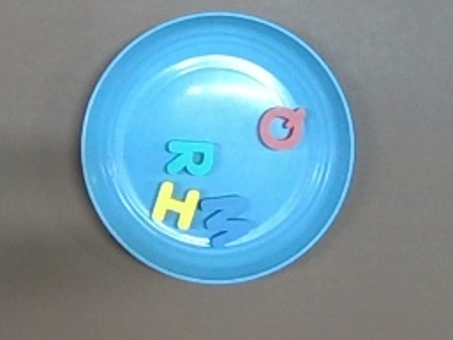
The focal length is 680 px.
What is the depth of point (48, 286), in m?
0.518
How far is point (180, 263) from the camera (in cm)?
50.4
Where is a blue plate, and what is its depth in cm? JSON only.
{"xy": [217, 125], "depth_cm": 51.0}
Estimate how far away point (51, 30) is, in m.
0.510
